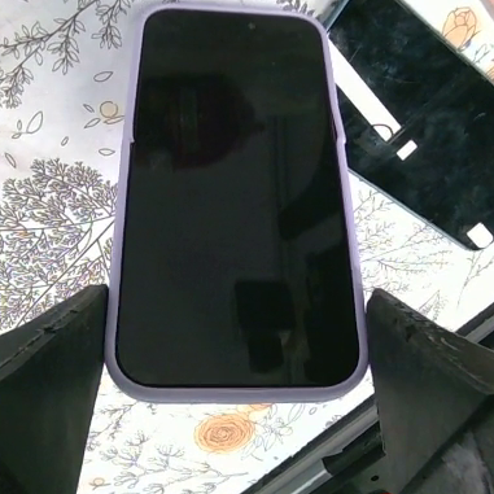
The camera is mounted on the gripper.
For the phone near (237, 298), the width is 72mm.
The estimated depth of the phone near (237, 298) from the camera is 143mm.
